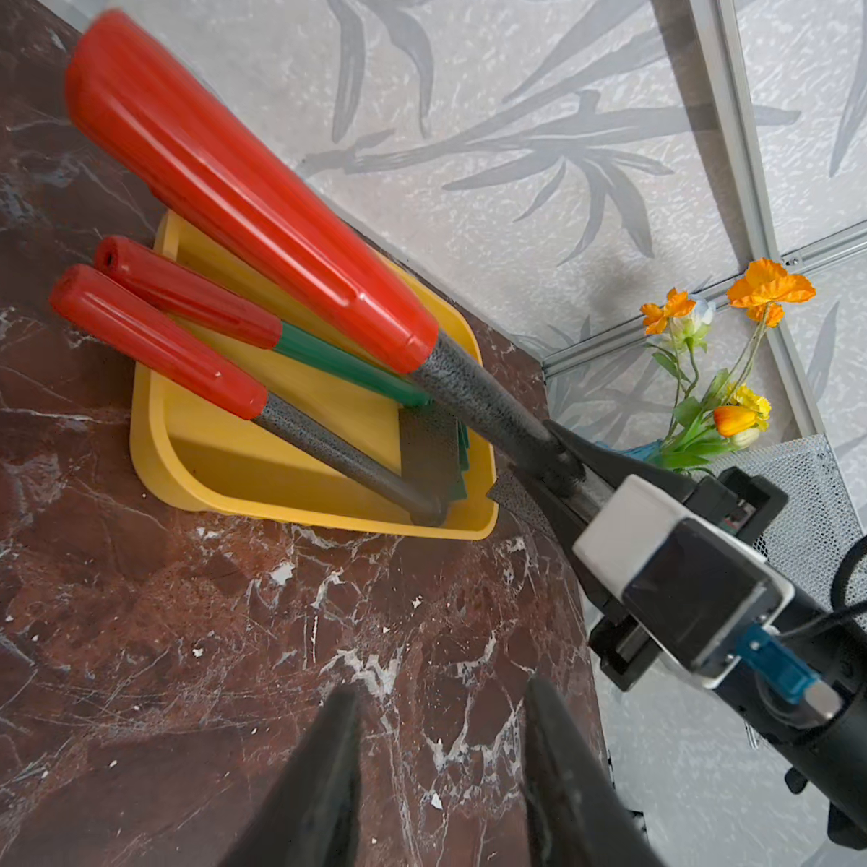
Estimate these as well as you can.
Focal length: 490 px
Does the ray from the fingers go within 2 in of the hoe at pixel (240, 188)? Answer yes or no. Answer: No
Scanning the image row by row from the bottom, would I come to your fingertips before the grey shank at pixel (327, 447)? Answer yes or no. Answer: Yes.
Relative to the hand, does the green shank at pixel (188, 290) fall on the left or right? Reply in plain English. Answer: Aligning the TCP with the green shank at pixel (188, 290) requires a shift to the left.
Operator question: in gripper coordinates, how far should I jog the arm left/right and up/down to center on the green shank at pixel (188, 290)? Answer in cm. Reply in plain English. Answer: To line the gripper up with the green shank at pixel (188, 290) in its own frame, it should move 14.0 cm left and 3.2 cm up.
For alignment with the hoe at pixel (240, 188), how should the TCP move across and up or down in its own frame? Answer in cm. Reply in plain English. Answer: The alignment correction needed for the hoe at pixel (240, 188) in the end effector's frame is 5.1 cm left and 8.4 cm up.
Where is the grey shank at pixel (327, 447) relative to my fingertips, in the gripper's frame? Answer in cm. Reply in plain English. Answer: The TCP reaches the grey shank at pixel (327, 447) after a tool-frame translation of 8.3 cm left, 8.1 cm down and 24.6 cm forward.
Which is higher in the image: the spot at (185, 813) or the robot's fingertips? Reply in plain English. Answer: The robot's fingertips are higher in the image.
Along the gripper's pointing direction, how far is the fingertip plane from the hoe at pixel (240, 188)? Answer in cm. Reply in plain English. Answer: The remaining forward travel before the fingers are even with the hoe at pixel (240, 188) is 7.2 cm.
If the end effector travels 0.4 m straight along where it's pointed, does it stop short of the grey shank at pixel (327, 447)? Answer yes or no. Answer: No
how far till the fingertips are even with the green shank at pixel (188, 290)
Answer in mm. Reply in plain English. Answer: The along-axis distance from the fingertips to the green shank at pixel (188, 290) works out to 210 mm.
